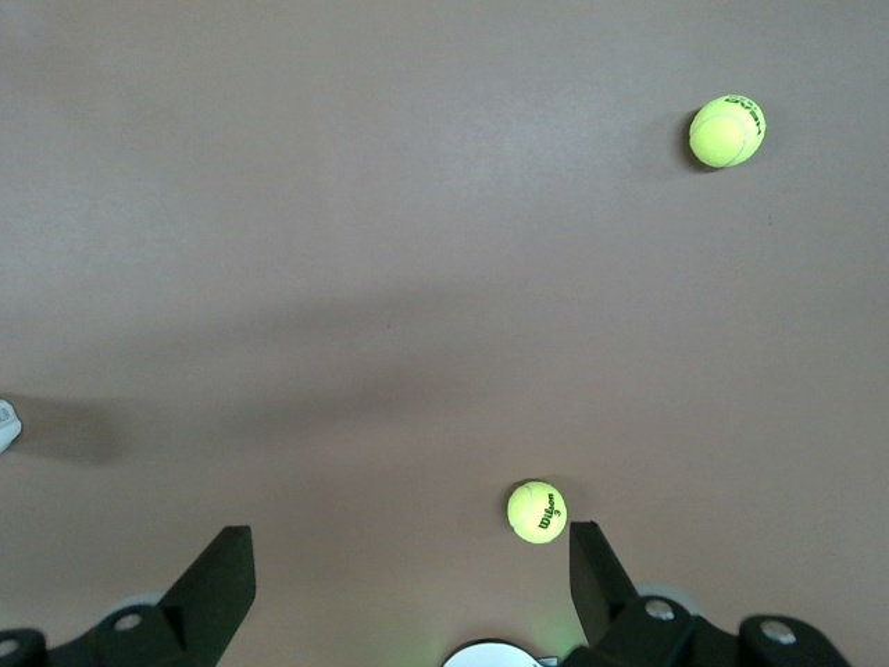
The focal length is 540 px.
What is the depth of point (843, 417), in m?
0.63
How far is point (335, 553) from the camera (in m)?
0.69
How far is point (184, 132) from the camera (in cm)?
57.1
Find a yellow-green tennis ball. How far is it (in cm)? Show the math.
Location: (727, 131)
Opposite edges: (712, 102), (742, 162)
Size in pixels = sqrt((742 - 712)^2 + (162 - 102)^2) = 67 px
Real size: about 6.5 cm
Depth = focal length * real size / size in pixels = 540 * 6.5 / 67 = 52.4 cm
